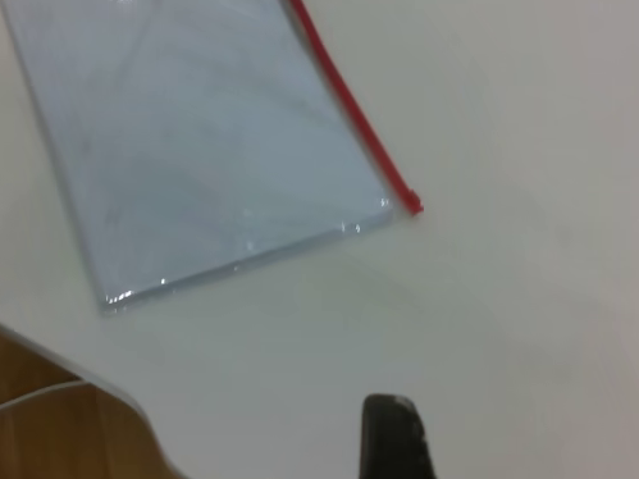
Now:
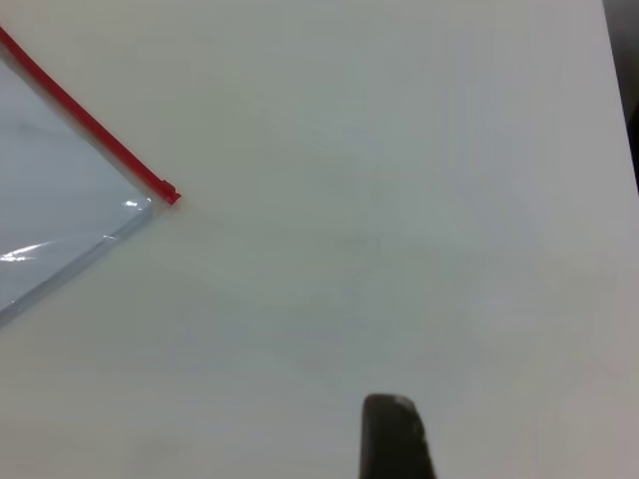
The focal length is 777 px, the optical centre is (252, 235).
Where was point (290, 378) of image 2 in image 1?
[483, 418]
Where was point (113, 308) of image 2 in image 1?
[332, 292]
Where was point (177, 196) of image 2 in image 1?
[420, 208]
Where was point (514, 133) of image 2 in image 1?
out of view
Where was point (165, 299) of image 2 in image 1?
[383, 301]
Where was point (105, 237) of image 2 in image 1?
[343, 225]
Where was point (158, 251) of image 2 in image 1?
[388, 254]
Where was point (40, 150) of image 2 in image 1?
[308, 129]
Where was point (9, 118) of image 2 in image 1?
[289, 92]
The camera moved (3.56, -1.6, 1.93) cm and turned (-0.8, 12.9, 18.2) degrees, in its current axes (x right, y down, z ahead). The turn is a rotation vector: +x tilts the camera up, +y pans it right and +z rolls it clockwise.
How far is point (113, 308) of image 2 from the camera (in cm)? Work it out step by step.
Same point in image 1: (332, 292)
Lens distortion: small
Without the rotation = (332, 292) rotated by (0.8, -12.9, -18.2) degrees = (171, 281)
Shift in x = 171 - 113 = 58 px
Pixels from centre = 171 - 252 = -81 px
Depth = (focal length · move right - pixels from centre · move ahead) / shift = (777 · 3.56 - (-81) · 1.93) / 58 = (2766.12 - (-156.33)) / 58 = 2922.45 / 58 = 50.4 cm
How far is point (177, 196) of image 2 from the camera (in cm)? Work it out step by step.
Same point in image 1: (420, 208)
Lens distortion: small
Without the rotation = (420, 208) rotated by (0.8, -12.9, -18.2) degrees = (227, 175)
Shift in x = 227 - 177 = 50 px
Pixels from centre = 227 - 252 = -25 px
Depth = (focal length · move right - pixels from centre · move ahead) / shift = (777 · 3.56 - (-25) · 1.93) / 50 = (2766.12 - (-48.25)) / 50 = 2814.37 / 50 = 56.3 cm
